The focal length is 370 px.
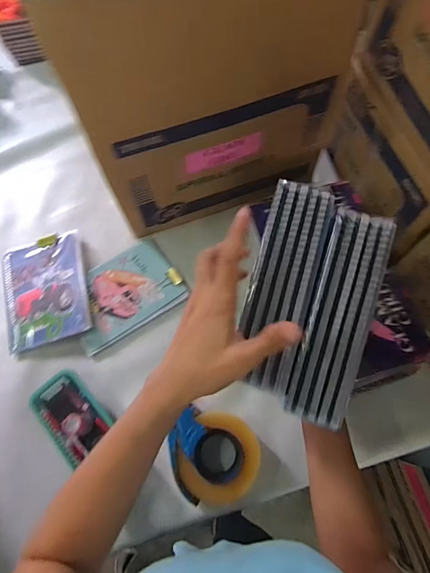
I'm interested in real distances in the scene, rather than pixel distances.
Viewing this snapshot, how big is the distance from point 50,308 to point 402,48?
74.8 cm

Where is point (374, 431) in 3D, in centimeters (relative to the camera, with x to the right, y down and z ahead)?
(29.1, 26.5, 67.6)

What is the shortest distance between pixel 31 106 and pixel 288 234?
36.89 inches

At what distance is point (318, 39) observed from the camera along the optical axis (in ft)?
1.669

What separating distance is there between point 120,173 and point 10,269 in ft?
1.152

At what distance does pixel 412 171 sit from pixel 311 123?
0.201 meters

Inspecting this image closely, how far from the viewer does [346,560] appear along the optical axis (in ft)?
1.367

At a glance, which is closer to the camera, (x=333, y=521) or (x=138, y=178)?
(x=333, y=521)

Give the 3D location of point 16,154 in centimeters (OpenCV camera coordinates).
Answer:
(-50.2, -33.2, 93.6)

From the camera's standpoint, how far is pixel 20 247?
812 millimetres

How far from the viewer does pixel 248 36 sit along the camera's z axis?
50.1cm

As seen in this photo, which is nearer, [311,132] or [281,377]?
[281,377]

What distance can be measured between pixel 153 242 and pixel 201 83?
339 millimetres

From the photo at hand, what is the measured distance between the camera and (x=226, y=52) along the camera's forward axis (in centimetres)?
51.3

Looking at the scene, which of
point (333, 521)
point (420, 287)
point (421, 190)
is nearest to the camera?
point (333, 521)

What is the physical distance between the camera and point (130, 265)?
761 millimetres

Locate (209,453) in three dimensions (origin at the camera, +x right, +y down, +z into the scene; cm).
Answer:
(-0.9, 28.5, 63.4)

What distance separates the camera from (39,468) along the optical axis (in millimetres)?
645

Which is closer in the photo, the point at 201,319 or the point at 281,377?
the point at 201,319

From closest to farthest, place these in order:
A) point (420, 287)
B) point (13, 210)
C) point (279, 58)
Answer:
1. point (279, 58)
2. point (420, 287)
3. point (13, 210)

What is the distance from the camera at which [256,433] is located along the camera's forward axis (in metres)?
0.661

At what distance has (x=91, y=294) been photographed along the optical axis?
2.446 feet

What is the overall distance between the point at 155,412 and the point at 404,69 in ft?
2.006
